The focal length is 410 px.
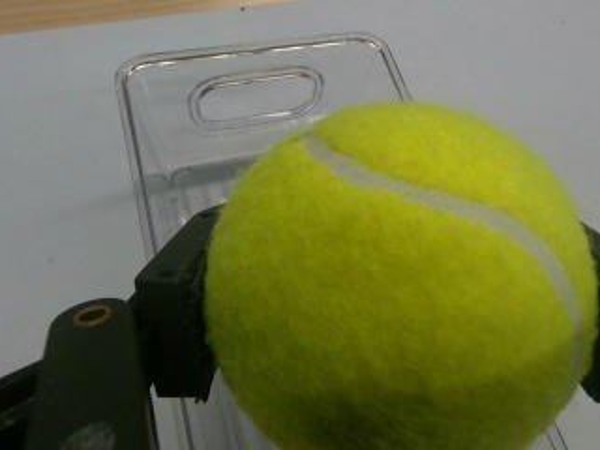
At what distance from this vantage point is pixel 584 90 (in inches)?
10.29

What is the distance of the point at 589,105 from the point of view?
10.11 inches

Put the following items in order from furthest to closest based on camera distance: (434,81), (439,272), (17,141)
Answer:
(434,81) > (17,141) > (439,272)

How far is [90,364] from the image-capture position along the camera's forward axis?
0.193 ft

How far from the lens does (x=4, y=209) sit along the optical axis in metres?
0.204

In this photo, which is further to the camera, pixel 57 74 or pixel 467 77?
pixel 467 77

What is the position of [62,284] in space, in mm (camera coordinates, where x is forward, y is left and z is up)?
(193, 106, -27)

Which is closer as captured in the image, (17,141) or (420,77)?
(17,141)

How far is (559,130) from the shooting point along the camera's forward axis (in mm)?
247

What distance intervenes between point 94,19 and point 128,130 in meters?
0.156

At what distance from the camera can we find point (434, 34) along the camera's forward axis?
0.267 metres

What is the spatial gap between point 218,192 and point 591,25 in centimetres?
30.1

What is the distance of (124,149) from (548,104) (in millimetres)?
260

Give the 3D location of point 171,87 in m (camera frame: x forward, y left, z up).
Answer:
(0.159, 0.048, 0.052)

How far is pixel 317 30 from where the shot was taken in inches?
10.22

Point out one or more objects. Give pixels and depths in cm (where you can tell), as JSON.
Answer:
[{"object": "yellow tennis ball", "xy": [396, 280], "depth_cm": 4.4}, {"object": "clear plastic tray", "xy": [173, 122]}]

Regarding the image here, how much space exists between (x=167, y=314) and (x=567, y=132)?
272 millimetres

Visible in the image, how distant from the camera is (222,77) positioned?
16.1cm
